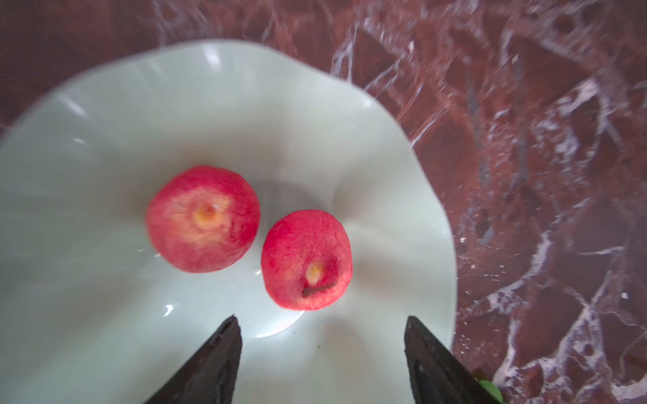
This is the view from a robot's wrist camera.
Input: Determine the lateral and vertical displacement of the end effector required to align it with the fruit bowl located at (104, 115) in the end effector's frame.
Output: 9.6 centimeters to the left, 7.4 centimeters up
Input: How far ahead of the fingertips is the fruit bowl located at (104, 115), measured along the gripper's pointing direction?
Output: 4.7 centimeters
